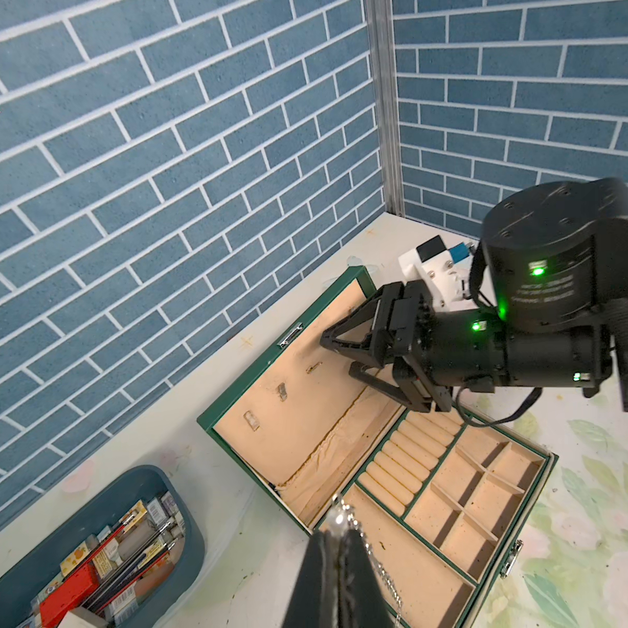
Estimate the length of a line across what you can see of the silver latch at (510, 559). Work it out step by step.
Real size ≈ 4.3 cm
Edges: (502, 576), (520, 540)
Size in pixels = √((520 - 502)² + (576 - 540)²) = 40 px
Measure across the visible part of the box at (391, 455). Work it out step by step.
Real size ≈ 30.4 cm
Edges: (275, 341), (506, 568)
Size in pixels = √((506 - 275)² + (568 - 341)²) = 324 px
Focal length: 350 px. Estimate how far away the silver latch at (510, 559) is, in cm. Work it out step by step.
Distance from the camera = focal length × real size / size in pixels = 350 × 4.3 / 40 = 37.6 cm
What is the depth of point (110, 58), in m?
0.41
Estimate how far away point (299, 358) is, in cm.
36.8
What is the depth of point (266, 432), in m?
0.36
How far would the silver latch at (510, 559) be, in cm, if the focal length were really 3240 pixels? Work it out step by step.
Distance from the camera = focal length × real size / size in pixels = 3240 × 4.3 / 40 = 348.3 cm
